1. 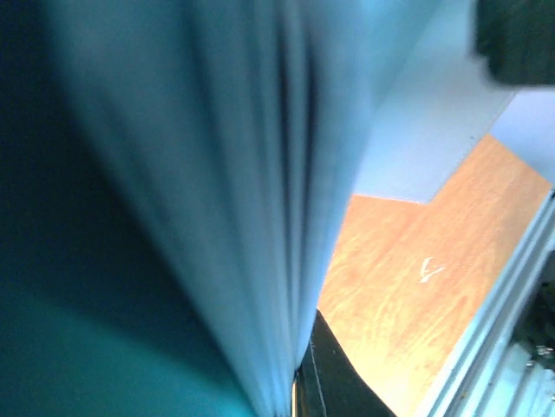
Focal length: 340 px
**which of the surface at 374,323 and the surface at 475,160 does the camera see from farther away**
the surface at 475,160

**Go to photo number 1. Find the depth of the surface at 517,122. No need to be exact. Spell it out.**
sixty-five centimetres

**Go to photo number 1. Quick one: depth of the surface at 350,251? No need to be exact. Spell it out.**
forty-three centimetres

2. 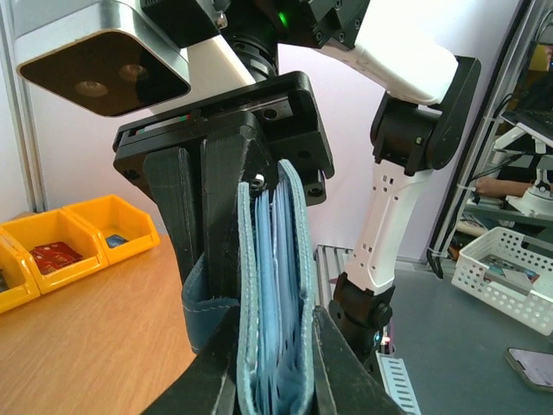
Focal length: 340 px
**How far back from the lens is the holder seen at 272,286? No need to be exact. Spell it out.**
eight centimetres

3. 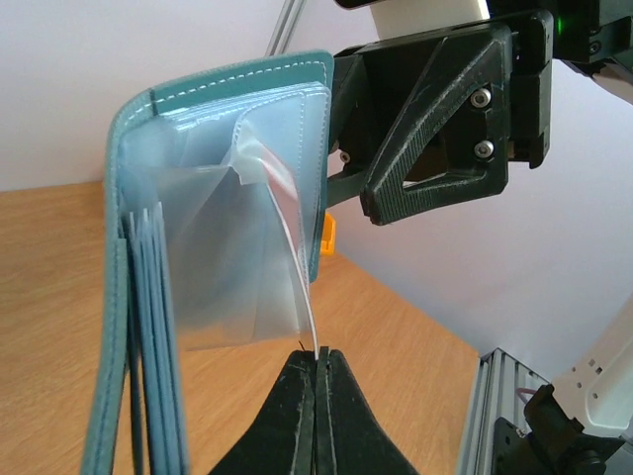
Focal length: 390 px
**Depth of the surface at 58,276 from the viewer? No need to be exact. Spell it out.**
forty-six centimetres

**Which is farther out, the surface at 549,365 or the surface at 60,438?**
the surface at 549,365

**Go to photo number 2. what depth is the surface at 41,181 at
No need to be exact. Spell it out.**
eighty-three centimetres

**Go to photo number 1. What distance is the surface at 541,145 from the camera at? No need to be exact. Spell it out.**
sixty-four centimetres

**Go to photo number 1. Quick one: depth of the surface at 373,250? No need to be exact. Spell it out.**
forty-four centimetres

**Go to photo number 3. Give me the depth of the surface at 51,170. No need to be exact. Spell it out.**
fifty-nine centimetres

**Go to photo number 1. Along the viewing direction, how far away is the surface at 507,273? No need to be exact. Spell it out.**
forty-eight centimetres

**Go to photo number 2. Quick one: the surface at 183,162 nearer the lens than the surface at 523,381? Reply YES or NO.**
YES

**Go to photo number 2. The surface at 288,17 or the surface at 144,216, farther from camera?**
the surface at 144,216

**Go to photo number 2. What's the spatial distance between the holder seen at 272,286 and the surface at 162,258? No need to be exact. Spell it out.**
seventy-one centimetres

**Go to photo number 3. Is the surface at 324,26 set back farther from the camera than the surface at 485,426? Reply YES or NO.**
YES

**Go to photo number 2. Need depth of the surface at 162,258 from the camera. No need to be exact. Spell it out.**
seventy-four centimetres

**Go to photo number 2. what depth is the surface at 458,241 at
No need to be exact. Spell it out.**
ninety-one centimetres

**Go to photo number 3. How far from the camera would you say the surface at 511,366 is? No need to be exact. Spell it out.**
seventy-five centimetres

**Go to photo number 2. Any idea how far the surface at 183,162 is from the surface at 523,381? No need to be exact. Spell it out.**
sixty-nine centimetres

